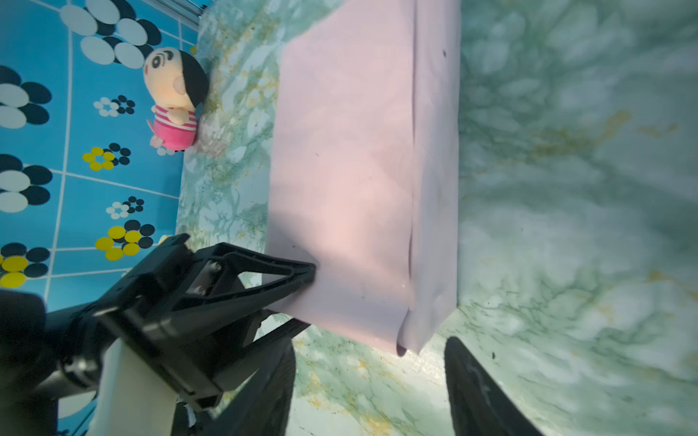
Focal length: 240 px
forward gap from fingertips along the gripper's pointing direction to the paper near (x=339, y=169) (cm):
9
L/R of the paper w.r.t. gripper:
left
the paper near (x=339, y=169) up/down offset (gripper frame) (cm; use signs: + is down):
-4
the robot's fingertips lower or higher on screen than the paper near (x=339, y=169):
lower
